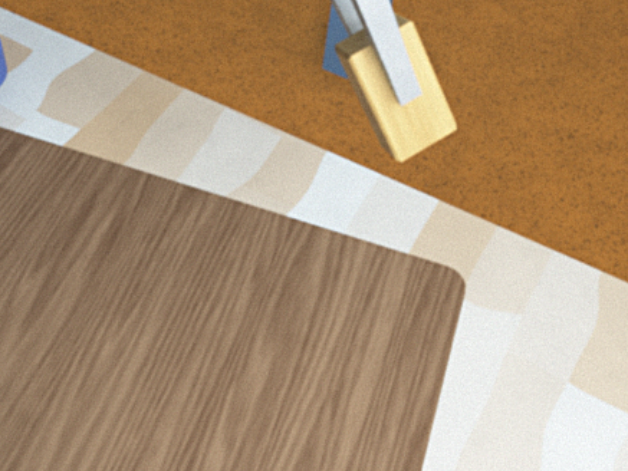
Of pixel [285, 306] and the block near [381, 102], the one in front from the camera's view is the block near [381, 102].
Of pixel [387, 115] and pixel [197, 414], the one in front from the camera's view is pixel [387, 115].
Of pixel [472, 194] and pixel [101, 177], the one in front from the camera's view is pixel [101, 177].
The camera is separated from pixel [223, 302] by fifty-nine centimetres.
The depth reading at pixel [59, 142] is sixty-six centimetres.
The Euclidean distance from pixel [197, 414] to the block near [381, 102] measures twenty-six centimetres.
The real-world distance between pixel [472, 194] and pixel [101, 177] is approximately one hundred eight centimetres.
